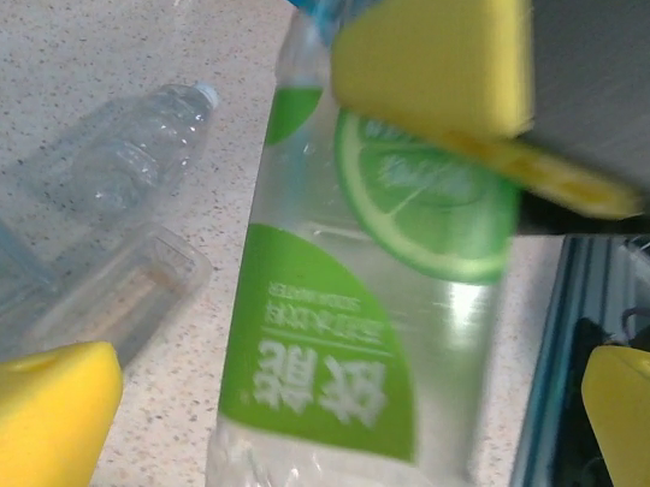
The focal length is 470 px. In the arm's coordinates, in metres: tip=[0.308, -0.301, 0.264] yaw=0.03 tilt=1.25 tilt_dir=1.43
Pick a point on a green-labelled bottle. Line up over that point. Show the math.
Green-labelled bottle: pixel (356, 343)
Spot straight below the gripper: (350, 369)
Offset right in the image ≈ -0.002 m
Offset up in the image ≈ 0.002 m
Image right, in the arm's axes = (cos(yaw), sin(yaw)) = (cos(0.03), sin(0.03)) = (1.000, 0.030)
Image up, in the arm's axes = (-sin(yaw), cos(yaw)) = (-0.030, 1.000)
Move = offset right × image right + offset up × image up = -0.002 × (1.000, 0.030) + 0.002 × (-0.030, 1.000) = (-0.002, 0.002) m
Target = tip + move = (0.308, -0.301) + (-0.002, 0.002) = (0.306, -0.299) m
Length of the move = √((-0.002)² + 0.002²) = 0.003 m
Already lined up (within 0.02 m)? 0.003 < 0.02, so yes
